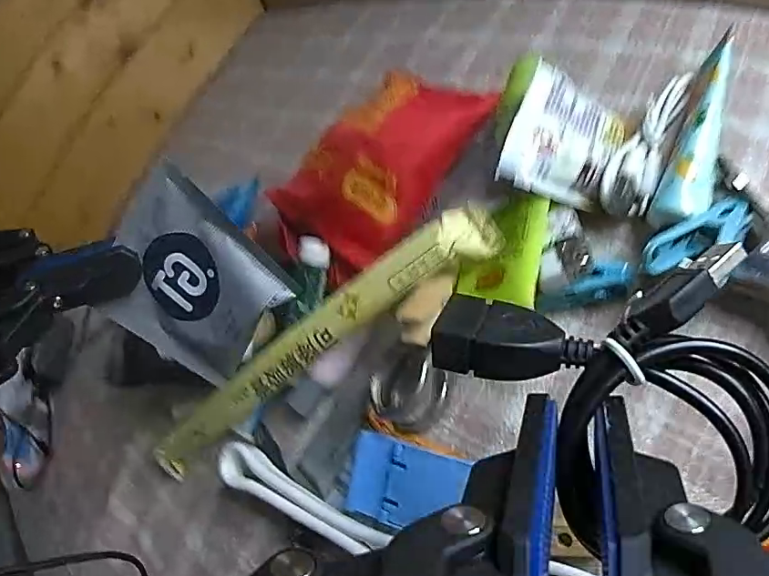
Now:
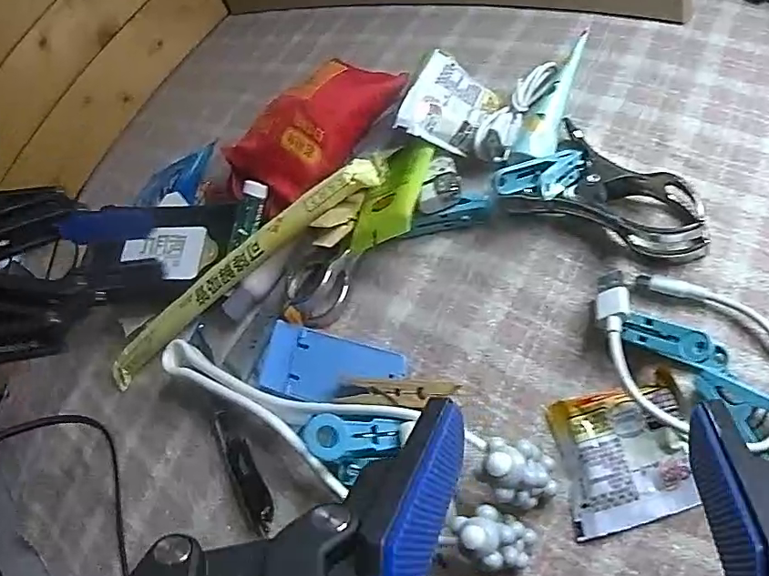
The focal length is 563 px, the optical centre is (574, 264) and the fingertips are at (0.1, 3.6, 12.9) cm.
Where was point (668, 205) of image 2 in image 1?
out of view
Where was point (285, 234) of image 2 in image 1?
[363, 317]
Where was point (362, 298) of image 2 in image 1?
[467, 397]
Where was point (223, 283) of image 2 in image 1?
[286, 374]
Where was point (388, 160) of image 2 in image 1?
[494, 219]
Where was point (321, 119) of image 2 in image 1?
[391, 160]
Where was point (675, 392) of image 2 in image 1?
out of view
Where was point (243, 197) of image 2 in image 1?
[300, 263]
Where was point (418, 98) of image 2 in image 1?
[525, 132]
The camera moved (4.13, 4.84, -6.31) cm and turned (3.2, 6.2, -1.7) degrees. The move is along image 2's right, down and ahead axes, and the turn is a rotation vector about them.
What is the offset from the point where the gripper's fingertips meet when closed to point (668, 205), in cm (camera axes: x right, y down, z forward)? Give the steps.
In image 1: out of view, so can't triangulate
Depth by eye ~ 27.3 cm
Right of the camera = (x - centre x) * depth / focal length = (668 - 574) * 27.3 / 563 = 4.6 cm
Down from the camera = (y - centre y) * depth / focal length = (205 - 264) * 27.3 / 563 = -2.9 cm
Offset = (right, down, depth) - fingertips = (4.6, -2.9, 27.3) - (0.1, 3.6, 12.9) = (4.5, -6.5, 14.4) cm
Would the fingertips close on that exact spot? no
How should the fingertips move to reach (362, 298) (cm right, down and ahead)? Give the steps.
In image 1: (467, 397)
Lens distortion: small
Corrected for the turn = (467, 397) rotated by (-3.2, -6.2, 1.7) degrees = (396, 431)
Parallax in y = 431 - 298 = 133 px
Pixels from centre = 431 - 264 = 167 px
Depth = (focal length * move down - pixels from centre * move ahead) / parallax = (563 * 4.84 - 167 * (-6.31)) / 133 = (2724.92 - (-1053.77)) / 133 = 3778.69 / 133 = 28.4 cm
Right of the camera ~ -11.2 cm
Down from the camera ~ 1.8 cm
Offset = (right, down, depth) - fingertips = (-11.2, 1.8, 28.4) - (0.1, 3.6, 12.9) = (-11.3, -1.8, 15.5) cm
Would the fingertips close on that exact spot? no
